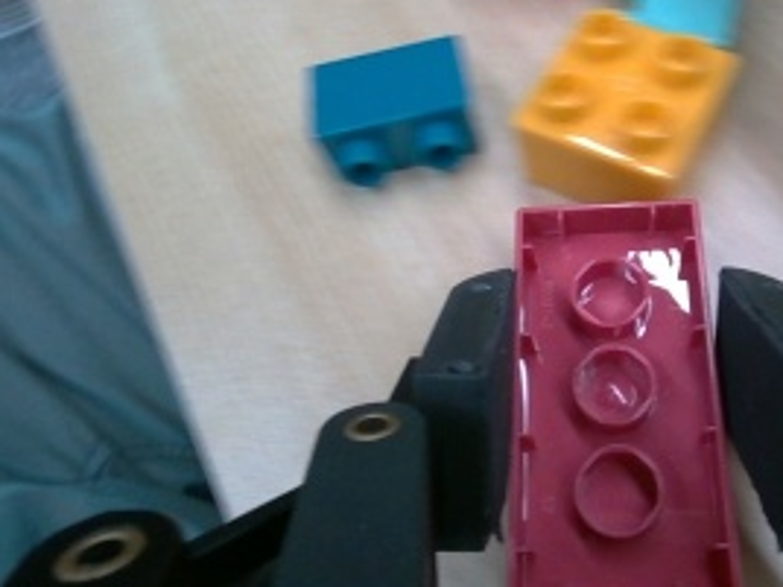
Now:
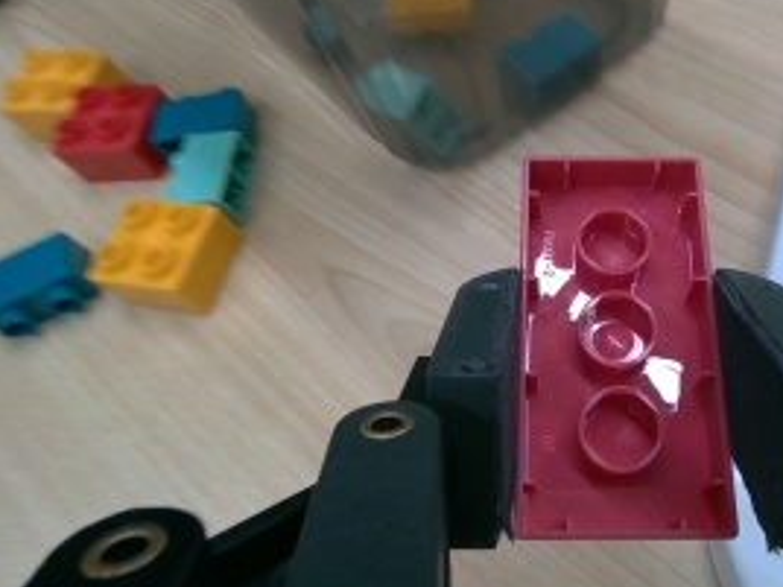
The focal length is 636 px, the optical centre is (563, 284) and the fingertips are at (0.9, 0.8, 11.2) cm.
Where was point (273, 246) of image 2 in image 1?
[769, 148]
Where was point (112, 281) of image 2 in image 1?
[551, 137]
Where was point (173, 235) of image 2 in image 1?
[665, 84]
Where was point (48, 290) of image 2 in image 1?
[425, 123]
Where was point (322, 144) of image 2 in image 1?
out of view
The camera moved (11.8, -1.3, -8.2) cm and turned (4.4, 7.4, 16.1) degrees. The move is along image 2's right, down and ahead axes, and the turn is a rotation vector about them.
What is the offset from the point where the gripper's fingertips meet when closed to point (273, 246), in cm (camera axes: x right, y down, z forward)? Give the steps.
Match in image 1: (769, 148)
Lens distortion: small
With the camera's turn undone = (769, 148) rotated by (-4.4, -7.4, -16.1) degrees = (643, 163)
Parallax in x = 643 - 273 = 370 px
Pixels from centre = 643 - 563 = 80 px
Depth = (focal length * move right - pixels from centre * move ahead) / parallax = (636 * 11.8 - 80 * (-8.2)) / 370 = (7504.8 - (-656)) / 370 = 8160.8 / 370 = 22.1 cm
Right of the camera = (x - centre x) * depth / focal length = (273 - 563) * 22.1 / 636 = -10.1 cm
Down from the camera = (y - centre y) * depth / focal length = (246 - 284) * 22.1 / 636 = -1.3 cm
From the fingertips = (right, down, depth) - fingertips = (-10.1, -1.3, 22.1) - (0.9, 0.8, 11.2) = (-11.0, -2.1, 10.9) cm
Between the fingers? no
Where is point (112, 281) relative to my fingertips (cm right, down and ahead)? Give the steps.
Match in image 1: (551, 137)
Lens distortion: small
With the camera's turn undone = (551, 137) rotated by (-4.4, -7.4, -16.1) degrees = (436, 206)
Parallax in x = 436 - 112 = 324 px
Pixels from centre = 436 - 563 = -127 px
Depth = (focal length * move right - pixels from centre * move ahead) / parallax = (636 * 11.8 - (-127) * (-8.2)) / 324 = (7504.8 - 1041.4) / 324 = 6463.4 / 324 = 19.9 cm
Right of the camera ≈ -14.3 cm
Down from the camera ≈ -0.1 cm
From the fingertips = (right, down, depth) - fingertips = (-14.3, -0.1, 19.9) - (0.9, 0.8, 11.2) = (-15.2, -0.9, 8.7) cm
Between the fingers? no
